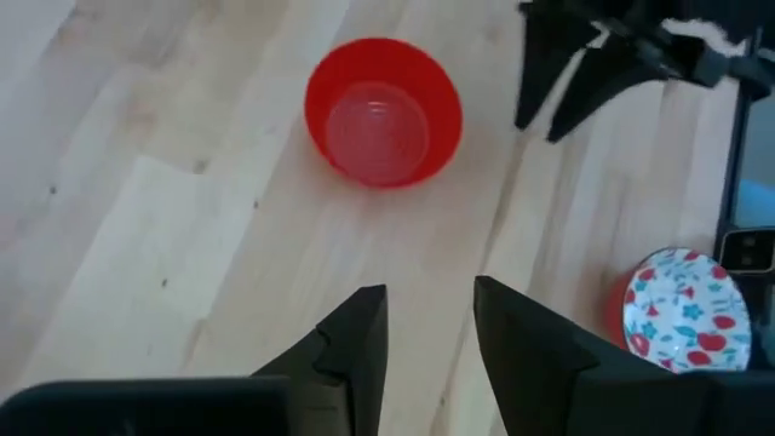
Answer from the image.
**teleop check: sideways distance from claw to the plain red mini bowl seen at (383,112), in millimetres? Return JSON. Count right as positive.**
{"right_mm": -17}

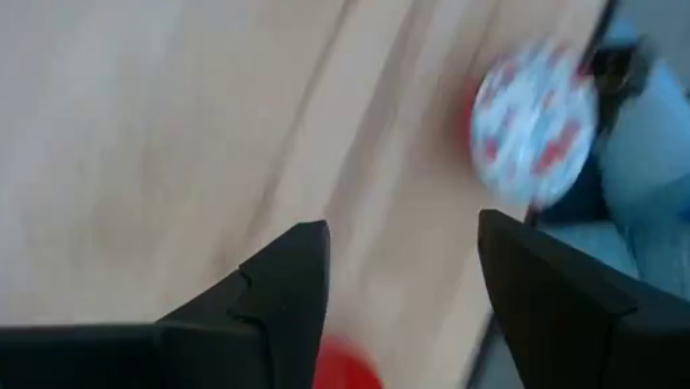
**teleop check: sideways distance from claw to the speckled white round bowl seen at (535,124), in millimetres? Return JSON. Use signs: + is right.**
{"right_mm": 129}

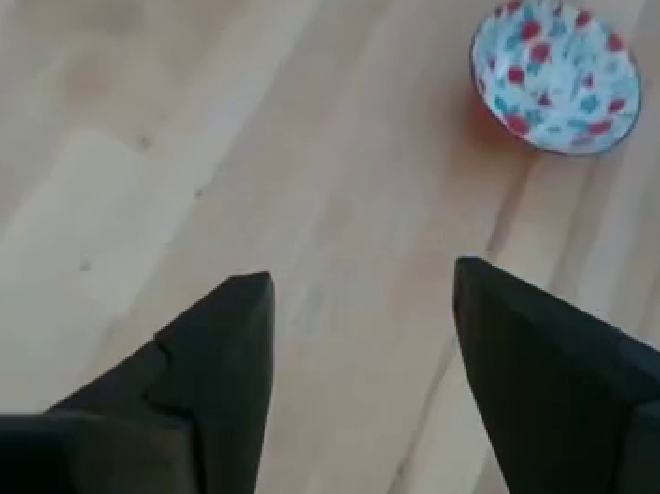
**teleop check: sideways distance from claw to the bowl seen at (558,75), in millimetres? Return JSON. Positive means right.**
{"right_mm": 174}

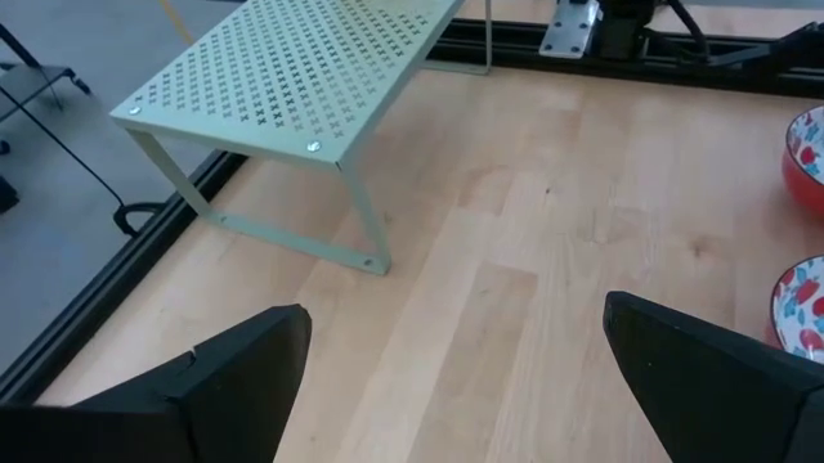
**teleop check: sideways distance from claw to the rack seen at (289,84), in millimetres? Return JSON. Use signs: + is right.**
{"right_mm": -106}

